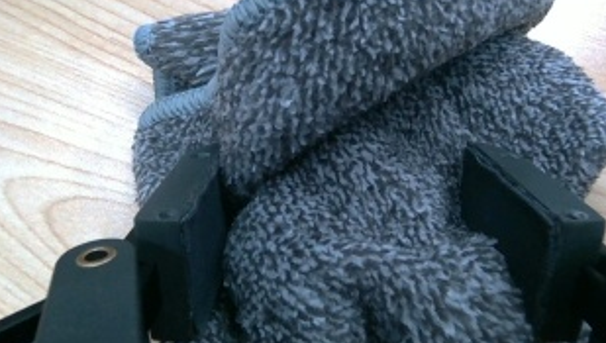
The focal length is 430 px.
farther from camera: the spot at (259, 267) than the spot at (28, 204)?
nope

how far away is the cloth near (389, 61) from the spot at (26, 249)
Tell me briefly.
Around 100 mm, point to point.

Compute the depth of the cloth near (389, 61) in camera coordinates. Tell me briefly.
Depth: 76 mm.

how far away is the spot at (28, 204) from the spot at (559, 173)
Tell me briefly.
Approximately 130 mm.

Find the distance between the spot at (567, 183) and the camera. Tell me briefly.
Depth: 88 mm.

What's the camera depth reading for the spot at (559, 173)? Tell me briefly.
88 mm from the camera.

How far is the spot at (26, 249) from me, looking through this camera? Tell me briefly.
The camera is 109 mm from the spot at (26, 249).

